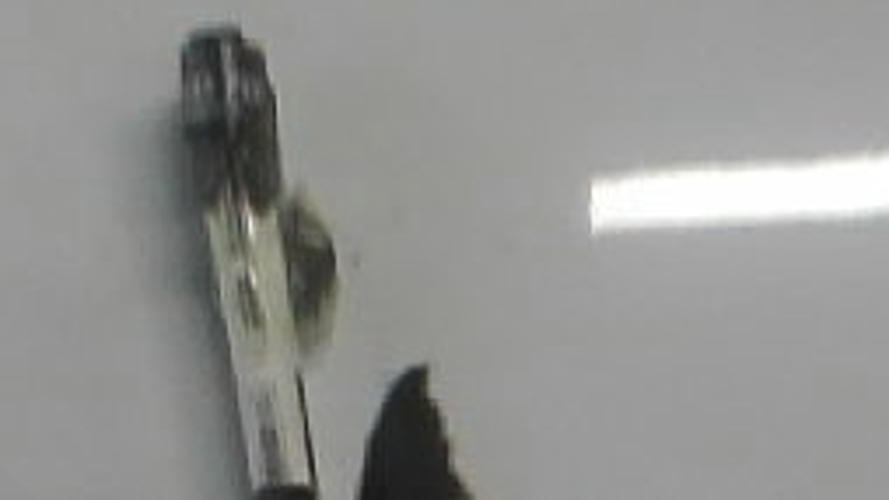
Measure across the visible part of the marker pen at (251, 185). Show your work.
True size ≈ 10.1 cm
Opposite edges: (217, 29), (314, 473)
Size in the image = √((314 - 217)² + (473 - 29)²) = 454 px
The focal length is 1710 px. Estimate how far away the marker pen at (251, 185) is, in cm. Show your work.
Distance from the camera = focal length × true size / size in the image = 1710 × 10.1 / 454 = 38.0 cm
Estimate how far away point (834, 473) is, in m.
0.39
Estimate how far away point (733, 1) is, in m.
0.40
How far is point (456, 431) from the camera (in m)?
0.40
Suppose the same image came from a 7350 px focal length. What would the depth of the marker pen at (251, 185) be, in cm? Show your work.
Distance from the camera = focal length × true size / size in the image = 7350 × 10.1 / 454 = 163.5 cm
